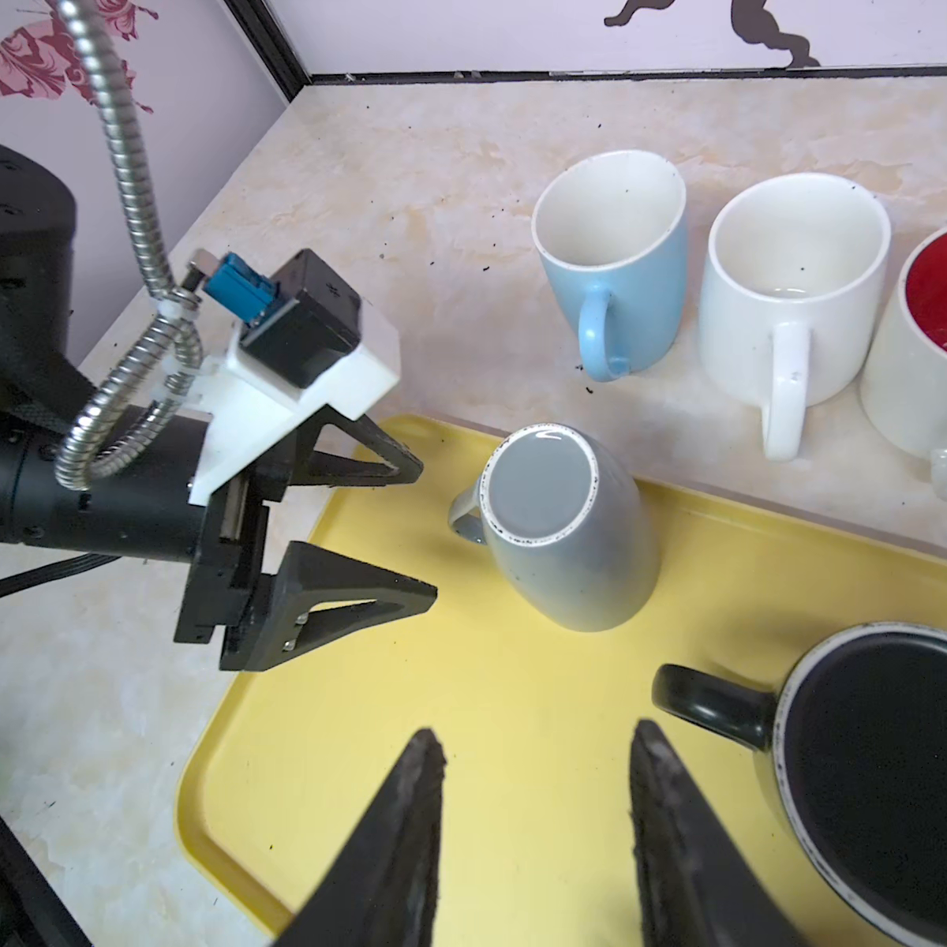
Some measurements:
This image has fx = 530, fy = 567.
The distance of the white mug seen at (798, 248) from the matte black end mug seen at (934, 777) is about 10 inches.
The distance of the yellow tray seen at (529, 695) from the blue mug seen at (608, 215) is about 10 inches.
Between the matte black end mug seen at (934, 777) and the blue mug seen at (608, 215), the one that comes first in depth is the matte black end mug.
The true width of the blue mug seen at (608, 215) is 3 inches.
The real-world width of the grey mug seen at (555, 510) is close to 3 inches.
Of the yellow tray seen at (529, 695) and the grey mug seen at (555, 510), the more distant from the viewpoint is the yellow tray.
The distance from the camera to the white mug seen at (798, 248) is 12 inches.
